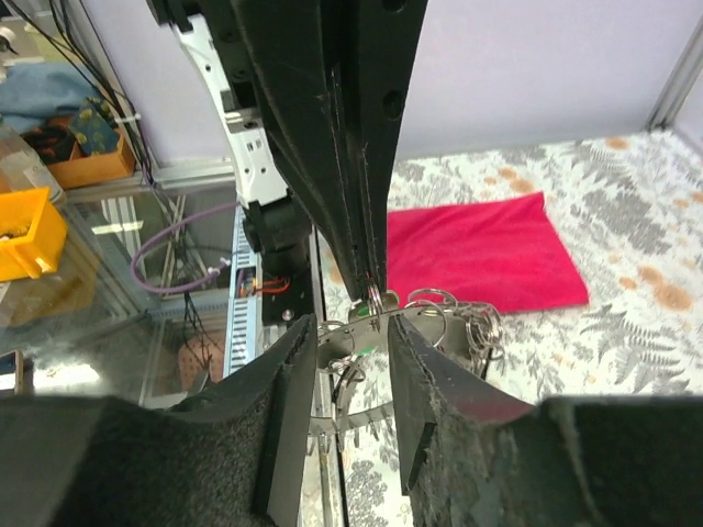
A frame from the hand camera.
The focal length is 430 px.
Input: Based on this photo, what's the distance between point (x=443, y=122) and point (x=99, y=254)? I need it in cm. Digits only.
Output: 64.8
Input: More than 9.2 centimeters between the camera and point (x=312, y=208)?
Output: Yes.
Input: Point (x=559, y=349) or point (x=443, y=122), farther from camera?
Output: point (x=443, y=122)
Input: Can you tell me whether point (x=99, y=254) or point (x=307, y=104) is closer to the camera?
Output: point (x=307, y=104)
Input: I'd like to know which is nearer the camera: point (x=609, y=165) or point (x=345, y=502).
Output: point (x=345, y=502)
